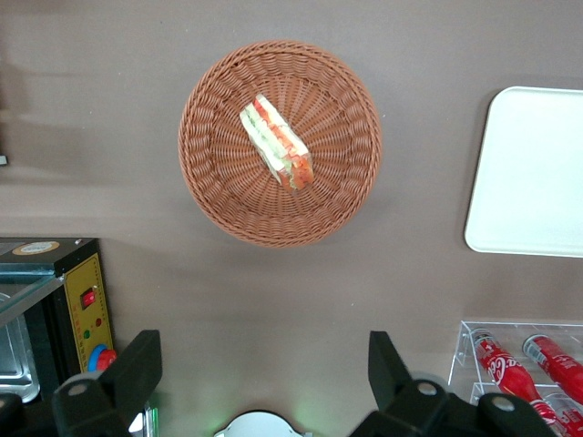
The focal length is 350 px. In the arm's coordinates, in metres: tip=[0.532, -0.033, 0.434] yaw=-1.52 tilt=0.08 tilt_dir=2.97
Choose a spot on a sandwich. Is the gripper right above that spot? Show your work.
Sandwich: at (277, 142)
Spot straight below the gripper: (289, 192)
Gap right in the picture ≈ -0.012 m
Gap up in the picture ≈ 0.081 m
Picture right, in the arm's axes = (cos(yaw), sin(yaw)) = (cos(-1.52), sin(-1.52)) = (0.051, -0.999)
Picture up, in the arm's axes = (-sin(yaw), cos(yaw)) = (0.999, 0.051)
Move = gap right × picture right + gap up × picture up = -0.012 × (0.051, -0.999) + 0.081 × (0.999, 0.051) = (0.080, 0.016) m
New position = tip + move = (0.532, -0.033) + (0.080, 0.016) = (0.612, -0.017) m
Distance to move = √(0.080² + 0.016²) = 0.082 m
Lined up (within 0.02 m)? 0.082 ≥ 0.02, so no
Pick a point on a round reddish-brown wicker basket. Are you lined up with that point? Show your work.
Round reddish-brown wicker basket: at (219, 201)
Spot straight below the gripper: (289, 192)
Gap right in the picture ≈ -0.110 m
Gap up in the picture ≈ -0.010 m
Picture right, in the arm's axes = (cos(yaw), sin(yaw)) = (cos(-1.52), sin(-1.52)) = (0.051, -0.999)
Picture up, in the arm's axes = (-sin(yaw), cos(yaw)) = (0.999, 0.051)
Move = gap right × picture right + gap up × picture up = -0.110 × (0.051, -0.999) + (-0.010) × (0.999, 0.051) = (-0.016, 0.109) m
New position = tip + move = (0.532, -0.033) + (-0.016, 0.109) = (0.516, 0.076) m
Distance to move = √((-0.016)² + 0.109²) = 0.110 m
Lined up (within 0.02 m)? 0.110 ≥ 0.02, so no
